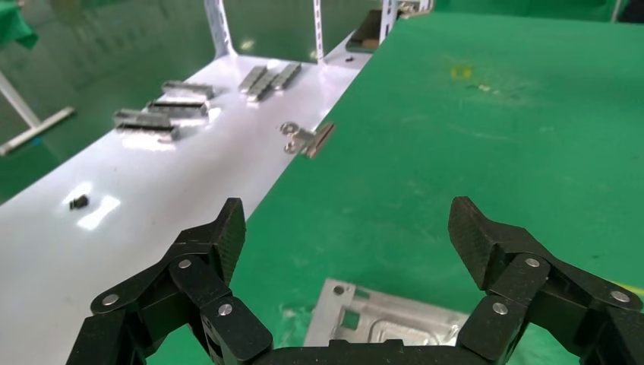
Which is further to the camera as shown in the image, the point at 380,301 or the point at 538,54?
the point at 538,54

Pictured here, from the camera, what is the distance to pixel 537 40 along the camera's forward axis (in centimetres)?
48.3

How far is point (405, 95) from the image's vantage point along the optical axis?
421 mm

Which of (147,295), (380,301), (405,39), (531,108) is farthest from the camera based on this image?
(405,39)

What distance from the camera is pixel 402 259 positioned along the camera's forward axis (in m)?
0.26

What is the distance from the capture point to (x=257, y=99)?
1.854 ft

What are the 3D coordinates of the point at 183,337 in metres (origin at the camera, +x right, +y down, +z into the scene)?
(-0.100, 0.108, 0.236)

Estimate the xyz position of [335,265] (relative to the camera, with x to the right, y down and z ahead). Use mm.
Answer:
(10, 62, 263)

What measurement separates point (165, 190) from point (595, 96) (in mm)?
535

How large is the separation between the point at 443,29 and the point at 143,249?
548mm

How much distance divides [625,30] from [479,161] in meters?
0.38

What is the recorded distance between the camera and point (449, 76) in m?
0.44

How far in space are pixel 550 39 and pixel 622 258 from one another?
37.9 centimetres

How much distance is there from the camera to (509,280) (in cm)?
9.6

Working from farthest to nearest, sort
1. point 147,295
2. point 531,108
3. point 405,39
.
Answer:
point 405,39 → point 531,108 → point 147,295

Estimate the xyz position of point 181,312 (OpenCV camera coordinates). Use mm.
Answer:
(-45, 40, 104)

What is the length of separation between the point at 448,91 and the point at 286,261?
0.30 meters

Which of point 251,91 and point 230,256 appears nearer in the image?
point 230,256

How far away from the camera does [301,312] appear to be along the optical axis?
239 mm

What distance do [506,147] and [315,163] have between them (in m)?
0.20

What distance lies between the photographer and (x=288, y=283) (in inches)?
10.09

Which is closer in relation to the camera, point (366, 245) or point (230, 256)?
point (230, 256)

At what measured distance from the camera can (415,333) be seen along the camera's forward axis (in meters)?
0.22
